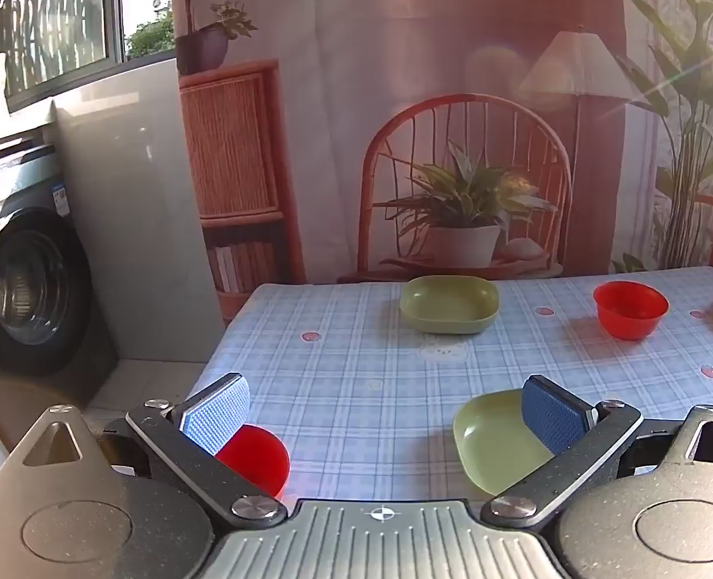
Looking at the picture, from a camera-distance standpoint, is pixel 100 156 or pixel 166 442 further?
pixel 100 156

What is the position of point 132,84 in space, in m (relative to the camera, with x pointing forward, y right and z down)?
(1.064, -0.673, -0.591)

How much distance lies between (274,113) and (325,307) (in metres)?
0.366

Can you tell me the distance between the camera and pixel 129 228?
122.3 centimetres

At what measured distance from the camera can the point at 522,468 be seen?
1.148 feet

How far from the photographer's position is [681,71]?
0.603 metres

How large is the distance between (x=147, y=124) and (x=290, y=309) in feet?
2.722

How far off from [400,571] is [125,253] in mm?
1425

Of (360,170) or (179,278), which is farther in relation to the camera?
(179,278)

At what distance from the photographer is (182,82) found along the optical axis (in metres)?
0.733

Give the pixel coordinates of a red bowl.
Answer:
(258,456)

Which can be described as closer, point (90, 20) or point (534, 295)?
point (534, 295)

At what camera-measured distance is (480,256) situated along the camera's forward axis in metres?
0.804

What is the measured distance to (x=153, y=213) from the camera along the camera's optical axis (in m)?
1.189

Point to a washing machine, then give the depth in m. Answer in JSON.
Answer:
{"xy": [23, 276], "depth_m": 1.079}

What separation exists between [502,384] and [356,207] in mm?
451

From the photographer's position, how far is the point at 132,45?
1339mm

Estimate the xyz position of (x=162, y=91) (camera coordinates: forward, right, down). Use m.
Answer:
(1.057, -0.556, -0.548)

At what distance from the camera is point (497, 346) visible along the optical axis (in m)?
0.523
